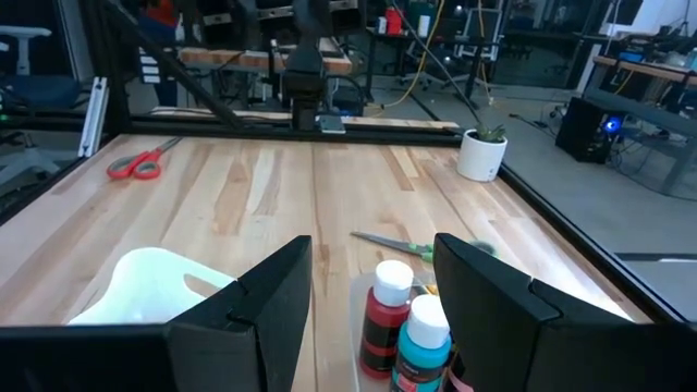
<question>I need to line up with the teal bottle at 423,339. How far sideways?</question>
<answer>Right: 37 millimeters.</answer>
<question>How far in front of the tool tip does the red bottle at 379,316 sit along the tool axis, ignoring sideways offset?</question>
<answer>About 107 millimeters.</answer>
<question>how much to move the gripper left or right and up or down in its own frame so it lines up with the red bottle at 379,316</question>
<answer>Right: 12 millimeters, down: 112 millimeters.</answer>
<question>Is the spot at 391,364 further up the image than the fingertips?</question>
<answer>No.</answer>
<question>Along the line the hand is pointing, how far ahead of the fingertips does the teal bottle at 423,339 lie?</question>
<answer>About 83 millimeters.</answer>
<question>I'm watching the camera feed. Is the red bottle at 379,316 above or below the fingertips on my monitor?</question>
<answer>Below.</answer>
